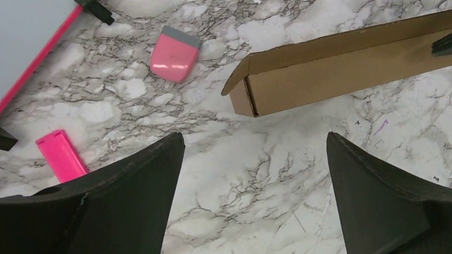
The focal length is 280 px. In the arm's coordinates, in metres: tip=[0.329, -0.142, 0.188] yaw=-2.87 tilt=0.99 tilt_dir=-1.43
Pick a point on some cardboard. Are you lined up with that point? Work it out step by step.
Cardboard: at (288, 77)
Spot straight below the gripper: (231, 135)
Gap right in the image ≈ 0.030 m
Gap up in the image ≈ 0.041 m
Image right, in the arm's axes = (cos(yaw), sin(yaw)) = (cos(-2.87), sin(-2.87)) = (-0.963, -0.268)
Image up, in the arm's axes = (-sin(yaw), cos(yaw)) = (0.268, -0.963)
Move = gap right * image right + gap up * image up = 0.030 * (-0.963, -0.268) + 0.041 * (0.268, -0.963) = (-0.018, -0.048) m
New position = tip + move = (0.329, -0.142) + (-0.018, -0.048) = (0.311, -0.190) m
Distance to move = sqrt((-0.018)^2 + (-0.048)^2) = 0.051 m
Lined up (within 0.02 m)? 0.051 >= 0.02, so no
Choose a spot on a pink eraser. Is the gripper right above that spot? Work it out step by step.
Pink eraser: at (56, 147)
Spot straight below the gripper: (231, 135)
Gap right in the image ≈ -0.175 m
Gap up in the image ≈ -0.013 m
Image right, in the arm's axes = (cos(yaw), sin(yaw)) = (cos(-2.87), sin(-2.87)) = (-0.963, -0.268)
Image up, in the arm's axes = (-sin(yaw), cos(yaw)) = (0.268, -0.963)
Move = gap right * image right + gap up * image up = -0.175 * (-0.963, -0.268) + (-0.013) * (0.268, -0.963) = (0.165, 0.059) m
New position = tip + move = (0.329, -0.142) + (0.165, 0.059) = (0.494, -0.083) m
Distance to move = sqrt(0.165^2 + 0.059^2) = 0.175 m
Lined up (within 0.02 m)? 0.175 >= 0.02, so no
